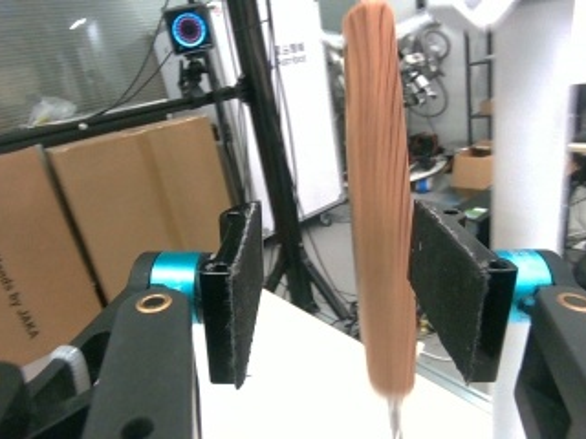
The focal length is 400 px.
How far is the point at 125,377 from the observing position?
55 millimetres

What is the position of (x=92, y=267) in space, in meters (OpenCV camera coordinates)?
(-0.947, 0.229, 1.883)

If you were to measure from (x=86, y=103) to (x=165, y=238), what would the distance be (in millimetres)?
1242

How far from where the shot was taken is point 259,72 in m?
1.408

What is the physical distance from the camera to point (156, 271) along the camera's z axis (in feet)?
0.264

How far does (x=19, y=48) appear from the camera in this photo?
2313mm

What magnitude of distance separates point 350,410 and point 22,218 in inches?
67.95

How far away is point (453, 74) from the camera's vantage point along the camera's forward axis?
10.206 ft

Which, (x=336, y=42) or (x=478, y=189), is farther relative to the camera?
(x=336, y=42)

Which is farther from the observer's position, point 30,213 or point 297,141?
point 297,141

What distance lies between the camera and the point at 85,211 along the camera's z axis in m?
1.767

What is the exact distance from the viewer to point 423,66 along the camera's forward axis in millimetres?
2953

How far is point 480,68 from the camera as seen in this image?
2.962m

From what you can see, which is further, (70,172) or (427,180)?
(427,180)

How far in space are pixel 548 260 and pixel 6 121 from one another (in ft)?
9.515

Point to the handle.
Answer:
[378,211]

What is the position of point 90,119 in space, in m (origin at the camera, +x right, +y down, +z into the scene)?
(-0.585, -0.289, 1.151)

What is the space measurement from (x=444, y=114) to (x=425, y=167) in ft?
2.006
